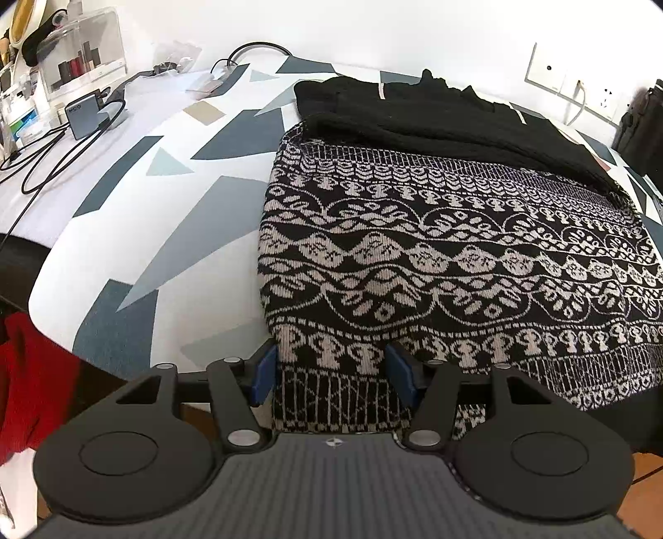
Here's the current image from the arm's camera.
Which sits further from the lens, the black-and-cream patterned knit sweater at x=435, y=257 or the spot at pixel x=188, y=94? The spot at pixel x=188, y=94
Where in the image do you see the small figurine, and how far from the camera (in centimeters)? Not found
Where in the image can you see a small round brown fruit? No small round brown fruit in view
